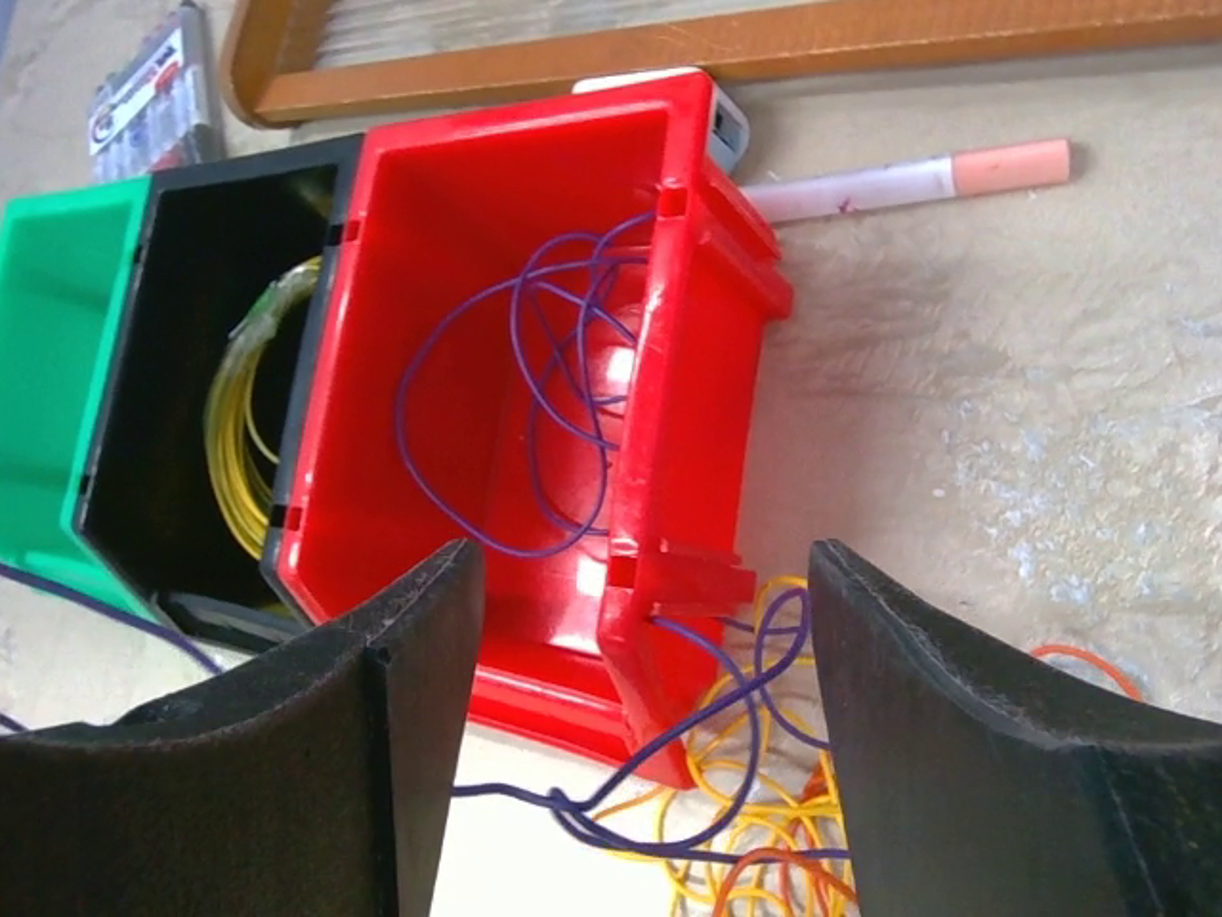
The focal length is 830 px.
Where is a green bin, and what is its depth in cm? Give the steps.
Pixel: (20, 363)
Edges: (40, 195), (45, 575)
Span in pixels = sqrt((45 - 40)**2 + (575 - 195)**2) = 380 px
Real span ~ 17.0 cm
Distance from the camera = focal length * real span / span in pixels = 830 * 17.0 / 380 = 37.1 cm
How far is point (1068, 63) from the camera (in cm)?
23.5
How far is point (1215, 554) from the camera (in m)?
0.199
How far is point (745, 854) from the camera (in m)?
0.240
